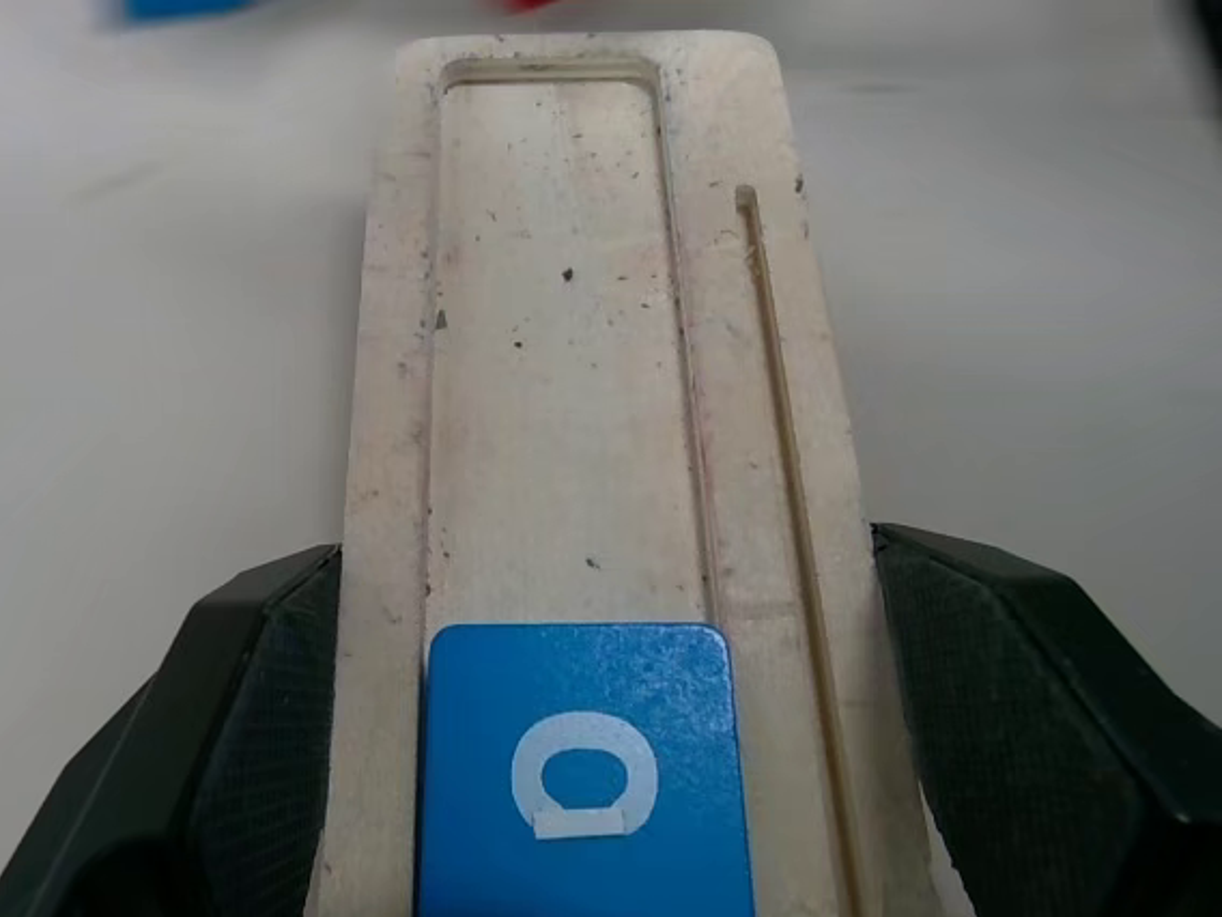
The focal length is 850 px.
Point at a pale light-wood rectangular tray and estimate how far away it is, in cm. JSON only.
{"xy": [577, 323], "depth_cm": 11.5}
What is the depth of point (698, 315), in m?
0.114
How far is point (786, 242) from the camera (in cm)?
11.8
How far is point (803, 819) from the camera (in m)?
0.087
